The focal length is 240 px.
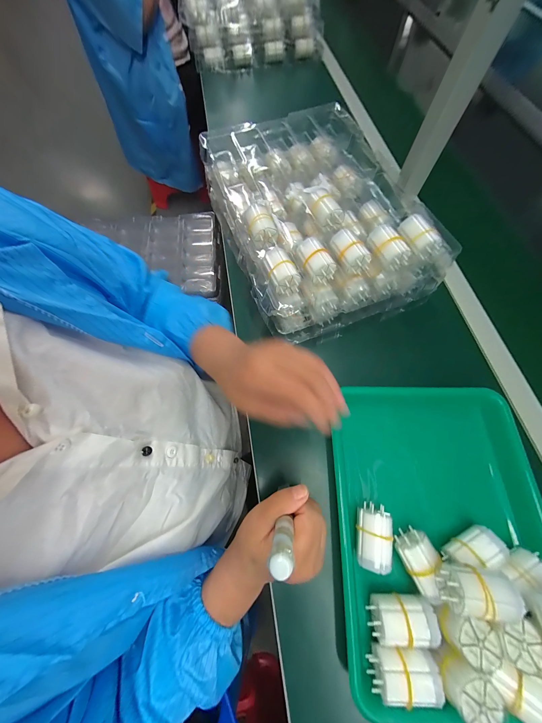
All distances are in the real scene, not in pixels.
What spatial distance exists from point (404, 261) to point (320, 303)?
0.128 metres

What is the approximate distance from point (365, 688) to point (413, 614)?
0.085 meters

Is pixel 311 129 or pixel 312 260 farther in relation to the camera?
pixel 311 129

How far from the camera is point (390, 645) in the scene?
0.245 m

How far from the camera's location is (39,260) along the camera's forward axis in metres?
0.175

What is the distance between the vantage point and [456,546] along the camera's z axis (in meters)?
0.278

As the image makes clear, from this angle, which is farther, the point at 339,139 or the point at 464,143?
the point at 464,143

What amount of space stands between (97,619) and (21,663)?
3.5cm

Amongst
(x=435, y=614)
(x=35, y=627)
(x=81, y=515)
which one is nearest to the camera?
(x=35, y=627)

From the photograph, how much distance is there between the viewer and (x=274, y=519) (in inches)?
8.86

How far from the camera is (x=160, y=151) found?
1.400 metres

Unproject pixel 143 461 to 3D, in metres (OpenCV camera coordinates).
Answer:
(-0.120, 0.094, 0.224)

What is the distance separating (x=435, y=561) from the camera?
262 mm

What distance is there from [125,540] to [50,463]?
0.276 feet

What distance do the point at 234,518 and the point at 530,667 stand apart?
0.359 metres

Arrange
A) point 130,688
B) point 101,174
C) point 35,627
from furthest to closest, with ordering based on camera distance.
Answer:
point 101,174
point 130,688
point 35,627

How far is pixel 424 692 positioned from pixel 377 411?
0.273 m

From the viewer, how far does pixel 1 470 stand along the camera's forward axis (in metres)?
0.136

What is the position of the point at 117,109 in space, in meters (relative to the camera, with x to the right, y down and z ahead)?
(-0.845, -1.390, 1.316)

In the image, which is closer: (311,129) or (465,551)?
(465,551)

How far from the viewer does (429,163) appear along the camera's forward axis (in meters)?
0.495

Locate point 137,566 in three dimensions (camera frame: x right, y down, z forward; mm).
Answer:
(-100, 154, 179)

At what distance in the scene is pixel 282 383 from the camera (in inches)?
8.03
